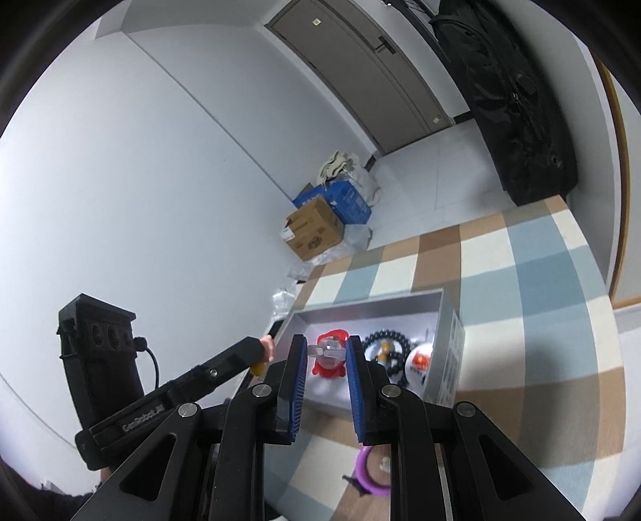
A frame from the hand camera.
[request] Please compute the straight-line distance between the box near [361, 309] and pixel [427, 94]. Use m.
[reply] The 3D distance between the box near [361, 309] and pixel [427, 94] comes to 2.4 m.
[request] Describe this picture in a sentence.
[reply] A wide-angle view from a gripper shows a table with a checked cloth and an open container of small items, with a door, a black bag and some boxes in the room beyond.
[request] For this image, determine the depth of pixel [315, 87]. Use m.
[reply] Pixel [315, 87] has a depth from the camera of 1.9 m.
[request] Who's farther from the camera here, the box near [361, 309] or pixel [427, 94]?
[reply] Checking the box near [361, 309] against pixel [427, 94], the farther from the camera turns out to be pixel [427, 94].
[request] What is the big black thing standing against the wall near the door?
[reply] It looks like a large black bag with a zipper.
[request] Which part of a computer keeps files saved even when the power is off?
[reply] The storage drive
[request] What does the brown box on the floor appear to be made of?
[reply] It appears to be made of cardboard.
